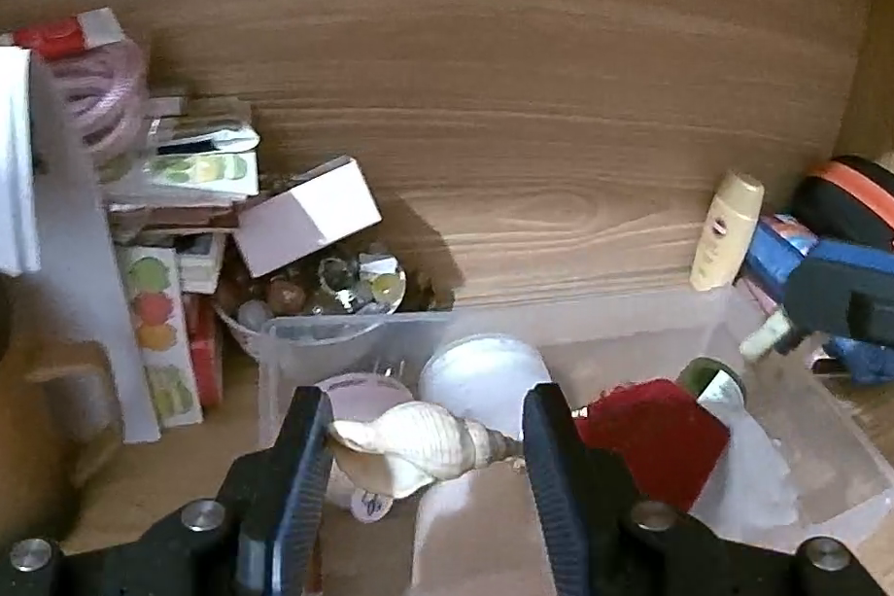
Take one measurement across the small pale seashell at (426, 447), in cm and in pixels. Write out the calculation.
Physical span ~ 1.6 cm
Edge pixels: (415, 401), (435, 481)
Span in the image = sqrt((435 - 415)**2 + (481 - 401)**2) = 82 px
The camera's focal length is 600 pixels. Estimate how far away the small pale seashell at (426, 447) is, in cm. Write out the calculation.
Distance = focal length * physical span / span in the image = 600 * 1.6 / 82 = 11.7 cm
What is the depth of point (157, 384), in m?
0.267
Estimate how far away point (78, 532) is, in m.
0.219
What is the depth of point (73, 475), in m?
0.220
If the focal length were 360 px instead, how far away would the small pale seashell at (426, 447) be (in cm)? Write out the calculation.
Distance = focal length * physical span / span in the image = 360 * 1.6 / 82 = 7.0 cm
